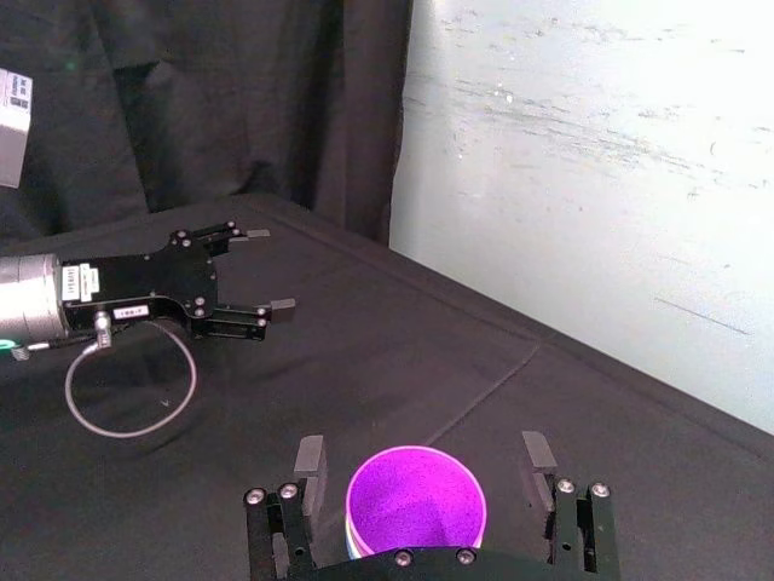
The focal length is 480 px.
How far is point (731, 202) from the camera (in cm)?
58.7
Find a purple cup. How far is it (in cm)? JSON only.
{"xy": [413, 496], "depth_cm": 26.8}
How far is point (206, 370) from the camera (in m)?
0.438
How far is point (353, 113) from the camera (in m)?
0.843
